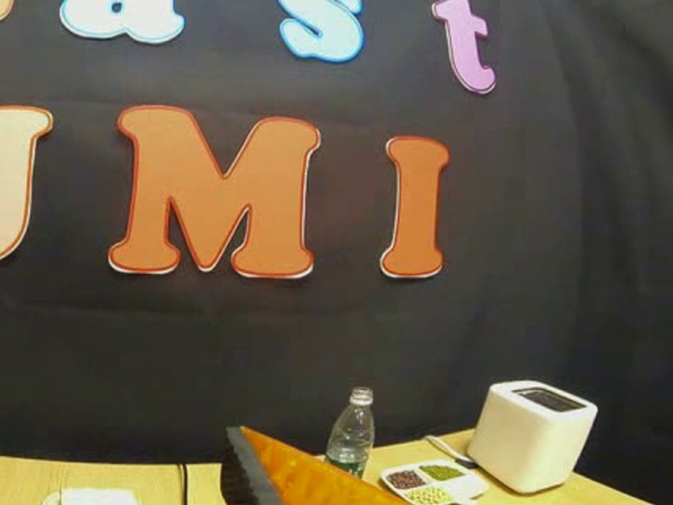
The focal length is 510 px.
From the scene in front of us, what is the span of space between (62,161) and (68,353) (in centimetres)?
36.6

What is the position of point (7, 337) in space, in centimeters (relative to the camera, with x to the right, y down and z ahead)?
(-51.6, 17.1, 67.5)

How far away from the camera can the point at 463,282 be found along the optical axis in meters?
1.046

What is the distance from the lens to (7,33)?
2.095 ft

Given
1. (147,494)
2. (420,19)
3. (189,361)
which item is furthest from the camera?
(420,19)

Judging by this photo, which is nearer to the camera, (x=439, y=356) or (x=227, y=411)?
(x=227, y=411)

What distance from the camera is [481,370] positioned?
3.605 ft

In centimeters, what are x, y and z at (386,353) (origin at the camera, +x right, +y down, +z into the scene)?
(10.8, 21.4, 96.5)

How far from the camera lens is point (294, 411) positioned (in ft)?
2.916

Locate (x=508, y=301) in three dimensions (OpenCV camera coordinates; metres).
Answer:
(0.413, 0.126, 1.119)

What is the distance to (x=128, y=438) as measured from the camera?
0.783 metres

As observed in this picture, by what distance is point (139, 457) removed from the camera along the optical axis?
795mm

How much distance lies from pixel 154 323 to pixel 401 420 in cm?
56.8

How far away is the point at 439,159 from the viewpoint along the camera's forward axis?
100.3cm

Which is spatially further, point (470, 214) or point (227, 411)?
point (470, 214)

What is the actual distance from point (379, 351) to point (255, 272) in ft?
1.011

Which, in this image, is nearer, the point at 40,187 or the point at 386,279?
the point at 40,187

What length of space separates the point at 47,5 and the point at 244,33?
0.363 metres

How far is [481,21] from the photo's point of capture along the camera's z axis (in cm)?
108.0

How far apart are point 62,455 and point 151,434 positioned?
0.170 m

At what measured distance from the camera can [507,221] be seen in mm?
1105

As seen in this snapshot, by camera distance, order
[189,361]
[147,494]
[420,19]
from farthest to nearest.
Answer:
[420,19], [189,361], [147,494]

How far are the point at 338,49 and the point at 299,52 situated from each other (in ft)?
0.301
